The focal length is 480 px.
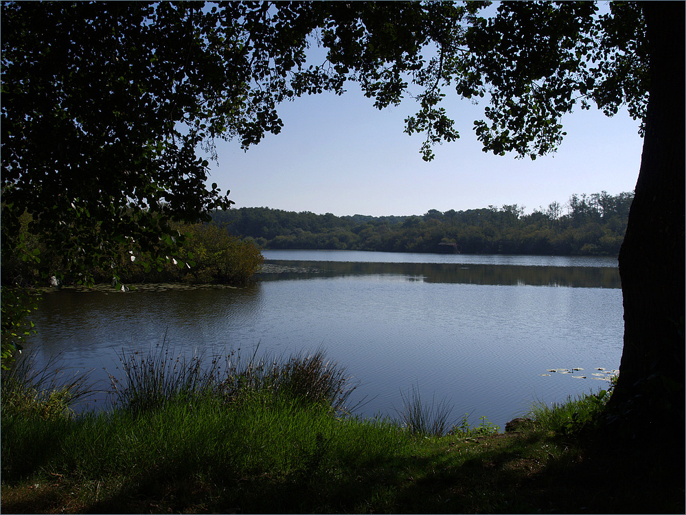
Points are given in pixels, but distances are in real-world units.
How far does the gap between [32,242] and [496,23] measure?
18108 mm

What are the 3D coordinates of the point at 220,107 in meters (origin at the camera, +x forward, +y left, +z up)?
(4.43, 1.13, 1.39)

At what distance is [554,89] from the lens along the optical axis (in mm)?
5516

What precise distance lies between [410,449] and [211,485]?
179 cm

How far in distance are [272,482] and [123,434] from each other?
1412 mm

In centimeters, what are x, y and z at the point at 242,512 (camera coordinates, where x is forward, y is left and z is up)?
(289, 61, -154)

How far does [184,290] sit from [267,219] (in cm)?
5732

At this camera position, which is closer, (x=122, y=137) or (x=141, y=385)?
(x=122, y=137)

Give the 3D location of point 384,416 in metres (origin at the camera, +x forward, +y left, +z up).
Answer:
(6.52, -0.56, -2.17)

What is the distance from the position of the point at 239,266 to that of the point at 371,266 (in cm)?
1874

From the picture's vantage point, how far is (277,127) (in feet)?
16.6

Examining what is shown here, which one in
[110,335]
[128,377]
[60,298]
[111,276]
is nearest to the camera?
[111,276]

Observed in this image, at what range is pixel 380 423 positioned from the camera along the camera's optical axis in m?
5.43

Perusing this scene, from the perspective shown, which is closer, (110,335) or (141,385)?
(141,385)

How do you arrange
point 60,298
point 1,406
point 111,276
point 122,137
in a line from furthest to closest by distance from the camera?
point 60,298 → point 1,406 → point 111,276 → point 122,137

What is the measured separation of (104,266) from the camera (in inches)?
144

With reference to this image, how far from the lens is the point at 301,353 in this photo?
9.02m

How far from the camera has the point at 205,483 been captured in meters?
3.21

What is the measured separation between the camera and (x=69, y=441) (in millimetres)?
3641

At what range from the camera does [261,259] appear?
27078 millimetres

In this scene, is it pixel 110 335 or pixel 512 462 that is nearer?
pixel 512 462

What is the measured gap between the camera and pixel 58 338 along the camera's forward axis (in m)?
10.8

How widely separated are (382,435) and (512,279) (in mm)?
26782
